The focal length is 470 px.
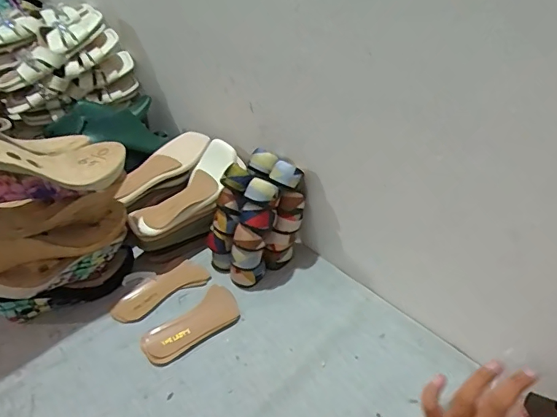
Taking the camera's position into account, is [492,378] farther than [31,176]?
No

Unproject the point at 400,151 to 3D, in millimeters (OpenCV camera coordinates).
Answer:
(178, -83, 689)

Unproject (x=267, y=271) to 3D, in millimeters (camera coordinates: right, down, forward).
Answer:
(-20, 114, 845)

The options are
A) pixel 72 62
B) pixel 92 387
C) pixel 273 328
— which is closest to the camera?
pixel 92 387

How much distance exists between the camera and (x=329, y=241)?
839 mm

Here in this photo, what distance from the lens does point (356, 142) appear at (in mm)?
710

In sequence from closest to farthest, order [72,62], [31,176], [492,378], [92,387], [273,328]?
1. [492,378]
2. [31,176]
3. [92,387]
4. [273,328]
5. [72,62]

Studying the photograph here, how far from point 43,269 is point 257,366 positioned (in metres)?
0.354

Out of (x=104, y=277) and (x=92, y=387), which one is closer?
(x=92, y=387)

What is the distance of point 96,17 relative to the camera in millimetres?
946

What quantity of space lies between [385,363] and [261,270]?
0.849 feet

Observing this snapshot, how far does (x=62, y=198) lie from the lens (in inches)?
25.59

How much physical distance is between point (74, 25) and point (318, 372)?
31.20 inches

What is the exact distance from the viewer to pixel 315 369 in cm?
68.6

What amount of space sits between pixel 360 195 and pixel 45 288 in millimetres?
504

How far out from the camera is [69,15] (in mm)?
973

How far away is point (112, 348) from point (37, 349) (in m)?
0.111

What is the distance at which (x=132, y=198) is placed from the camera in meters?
0.852

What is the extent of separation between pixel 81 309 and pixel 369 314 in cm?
47.1

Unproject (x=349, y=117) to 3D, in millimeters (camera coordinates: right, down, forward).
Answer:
(104, -135, 695)

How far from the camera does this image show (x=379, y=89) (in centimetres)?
63.6

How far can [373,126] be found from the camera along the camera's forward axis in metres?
0.677

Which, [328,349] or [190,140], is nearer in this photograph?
[328,349]
